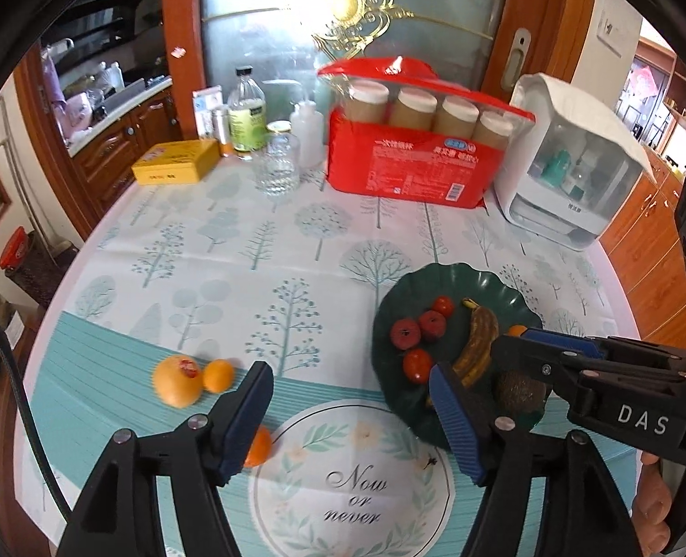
**Question:** Measure how far the banana at (x=480, y=342) and the green plate at (x=446, y=278) are from each other. (in millimeters) Tell me briefly.
**Answer:** Measured point to point, the banana at (x=480, y=342) and the green plate at (x=446, y=278) are 106mm apart.

**Question:** what's the real distance the tablecloth at (x=240, y=260) to the spot at pixel (x=409, y=470)
(in millimeters) Tell me briefly.
**Answer:** The distance from the tablecloth at (x=240, y=260) to the spot at pixel (x=409, y=470) is 329mm.

**Question:** Would the tablecloth at (x=240, y=260) be more than 900mm from the camera in this shot?
**Answer:** No

**Question:** depth from camera for the banana at (x=480, y=342)
(in millimeters) Tell me briefly.
**Answer:** The estimated depth of the banana at (x=480, y=342) from the camera is 272mm.

**Question:** Could you estimate how far the avocado at (x=519, y=392) is from the camera? (in millimeters) Tell me briefly.
**Answer:** Relative to the camera, the avocado at (x=519, y=392) sits at a depth of 226mm.

**Question:** Depth of the green plate at (x=446, y=278) from the viewer? (in millimeters) Tell me briefly.
**Answer:** Along the camera's viewing axis, the green plate at (x=446, y=278) is 351mm out.

